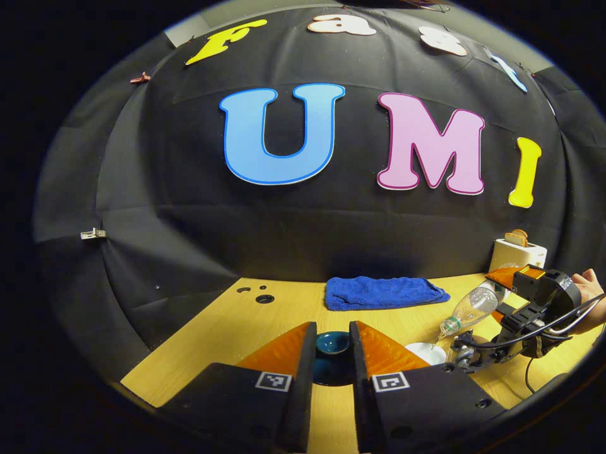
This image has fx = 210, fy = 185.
deeper of the spot at (389, 296) and the spot at (425, 328) - the spot at (389, 296)
the spot at (201, 137)–the spot at (399, 142) distance - 50.6 cm
the spot at (404, 129) distance to camera - 39.8 cm
the spot at (201, 137) distance from viewpoint - 42.9 cm
